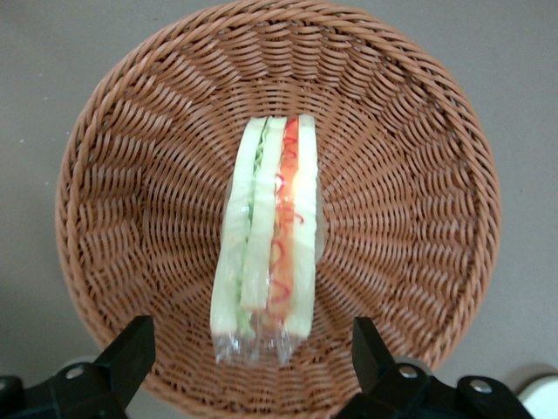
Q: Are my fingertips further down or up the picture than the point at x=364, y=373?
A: up
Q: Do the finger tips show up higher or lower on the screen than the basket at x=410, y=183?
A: lower
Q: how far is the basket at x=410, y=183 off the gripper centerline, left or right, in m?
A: right: 0.113 m
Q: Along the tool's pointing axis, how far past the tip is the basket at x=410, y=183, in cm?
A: 11.1 cm
